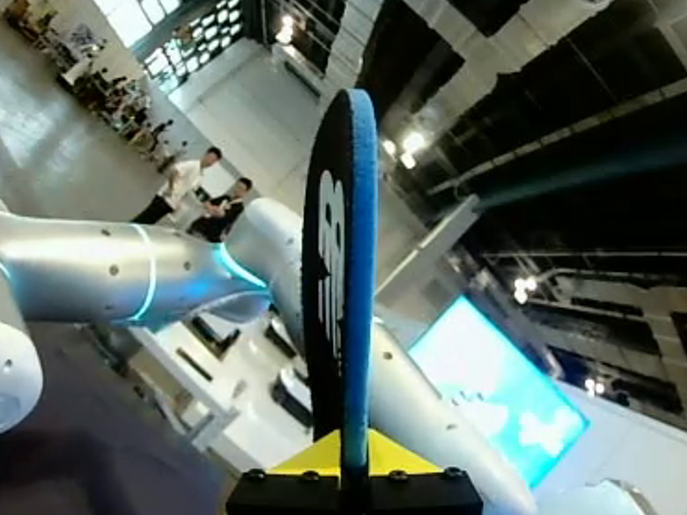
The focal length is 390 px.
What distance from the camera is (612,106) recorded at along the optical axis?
3934 millimetres

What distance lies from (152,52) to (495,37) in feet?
23.361

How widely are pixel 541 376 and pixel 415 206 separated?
700.6cm

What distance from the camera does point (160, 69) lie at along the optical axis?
7.792 m

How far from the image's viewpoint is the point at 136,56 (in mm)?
7000

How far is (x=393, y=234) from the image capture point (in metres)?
8.359

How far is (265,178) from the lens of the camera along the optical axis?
8.418 m

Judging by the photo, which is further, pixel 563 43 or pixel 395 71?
pixel 395 71

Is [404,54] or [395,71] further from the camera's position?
[395,71]

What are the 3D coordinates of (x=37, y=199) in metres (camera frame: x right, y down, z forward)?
(-2.778, -0.577, 2.739)

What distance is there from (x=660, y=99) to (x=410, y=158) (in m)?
5.502

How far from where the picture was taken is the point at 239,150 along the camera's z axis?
8.434 m

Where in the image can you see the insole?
(347, 254)

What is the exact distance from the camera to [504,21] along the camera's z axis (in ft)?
14.084

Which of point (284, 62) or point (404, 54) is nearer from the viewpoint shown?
point (404, 54)

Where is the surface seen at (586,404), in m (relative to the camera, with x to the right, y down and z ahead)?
(1.764, 1.052, 2.309)

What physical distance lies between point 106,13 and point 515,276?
10516 millimetres

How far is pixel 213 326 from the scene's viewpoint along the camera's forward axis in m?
3.677
